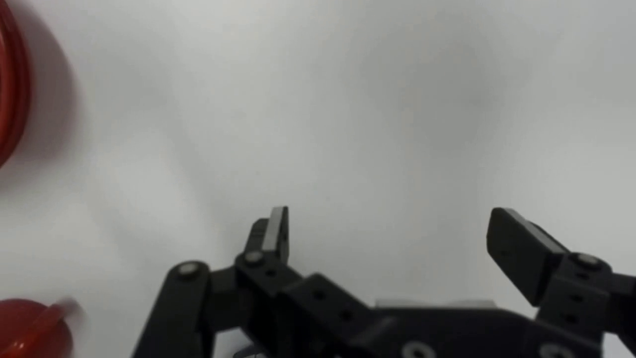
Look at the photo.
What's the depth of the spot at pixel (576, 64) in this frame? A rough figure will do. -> ~28 cm.
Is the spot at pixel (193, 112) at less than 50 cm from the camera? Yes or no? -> Yes.
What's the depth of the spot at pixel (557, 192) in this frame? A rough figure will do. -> ~31 cm.
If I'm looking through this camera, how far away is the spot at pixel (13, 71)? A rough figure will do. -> ~21 cm.
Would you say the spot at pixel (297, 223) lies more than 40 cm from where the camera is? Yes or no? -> No.
